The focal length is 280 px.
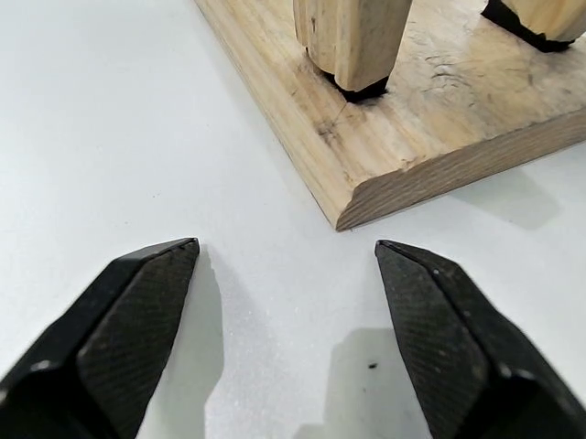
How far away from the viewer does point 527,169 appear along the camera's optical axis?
13.4 centimetres

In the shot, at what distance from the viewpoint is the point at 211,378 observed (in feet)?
0.282

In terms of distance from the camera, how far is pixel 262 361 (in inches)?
3.50

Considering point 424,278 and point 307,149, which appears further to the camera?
point 307,149

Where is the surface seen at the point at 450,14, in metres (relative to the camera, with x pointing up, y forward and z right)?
(0.113, 0.141, 0.080)

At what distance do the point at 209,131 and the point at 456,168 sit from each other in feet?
0.359

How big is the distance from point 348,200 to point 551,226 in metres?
0.097

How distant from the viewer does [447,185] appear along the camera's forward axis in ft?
0.381

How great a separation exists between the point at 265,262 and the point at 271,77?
7.8 centimetres

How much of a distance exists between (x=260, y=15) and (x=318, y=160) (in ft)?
0.299

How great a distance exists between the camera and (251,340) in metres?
0.092

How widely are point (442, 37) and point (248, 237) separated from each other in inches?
5.07

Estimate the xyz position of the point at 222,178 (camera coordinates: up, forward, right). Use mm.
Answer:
(24, 121, -31)

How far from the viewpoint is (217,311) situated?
9.6 centimetres

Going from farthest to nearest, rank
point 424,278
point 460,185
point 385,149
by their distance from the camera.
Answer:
point 460,185, point 385,149, point 424,278

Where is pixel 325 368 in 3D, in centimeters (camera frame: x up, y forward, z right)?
(-4.3, 8.9, 1.0)

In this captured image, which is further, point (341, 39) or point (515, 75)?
point (515, 75)

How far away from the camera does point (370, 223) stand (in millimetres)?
114

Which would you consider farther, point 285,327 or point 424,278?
point 285,327

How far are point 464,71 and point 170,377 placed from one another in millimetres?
158

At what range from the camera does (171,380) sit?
0.085 metres

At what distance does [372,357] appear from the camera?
0.090m

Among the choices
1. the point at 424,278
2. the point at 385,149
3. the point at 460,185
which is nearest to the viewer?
the point at 424,278
